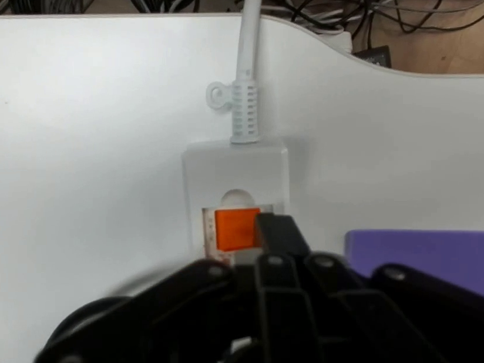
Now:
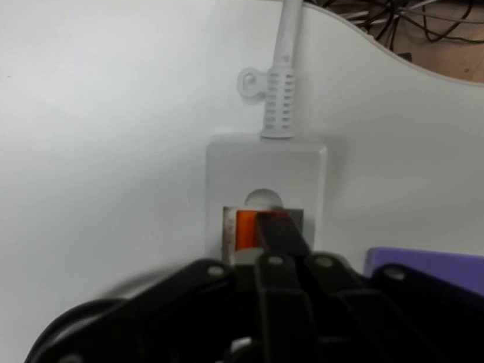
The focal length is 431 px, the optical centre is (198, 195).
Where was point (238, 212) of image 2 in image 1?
[216, 211]
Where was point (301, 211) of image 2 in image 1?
[271, 205]
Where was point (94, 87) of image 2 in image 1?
[78, 109]
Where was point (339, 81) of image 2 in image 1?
[299, 87]
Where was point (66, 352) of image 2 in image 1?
on the gripper
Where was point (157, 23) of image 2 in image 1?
[131, 47]
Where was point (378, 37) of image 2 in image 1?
[355, 33]
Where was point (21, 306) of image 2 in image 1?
[27, 315]
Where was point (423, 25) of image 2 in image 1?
[397, 18]
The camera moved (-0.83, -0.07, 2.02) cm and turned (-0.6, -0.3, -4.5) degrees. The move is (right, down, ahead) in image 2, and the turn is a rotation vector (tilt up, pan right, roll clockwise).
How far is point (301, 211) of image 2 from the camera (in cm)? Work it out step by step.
In image 1: (271, 205)
Lens distortion: small
Without the rotation = (271, 205) rotated by (0.6, 0.3, 4.5) degrees = (272, 206)
Parallax in x = 272 - 301 = -29 px
Pixels from centre = 272 - 198 = 74 px
Depth = (focal length * move right - pixels from centre * move ahead) / parallax = (431 * (-0.83) - 74 * 2.02) / (-29) = (-357.73 - 149.48) / (-29) = -507.21 / (-29) = 17.5 cm
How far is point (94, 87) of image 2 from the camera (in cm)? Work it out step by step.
In image 1: (78, 109)
Lens distortion: small
Without the rotation = (78, 109) rotated by (0.6, 0.3, 4.5) degrees = (87, 95)
Parallax in y = 95 - 87 = 8 px, too small to triangulate
Depth by eye: about 21.0 cm
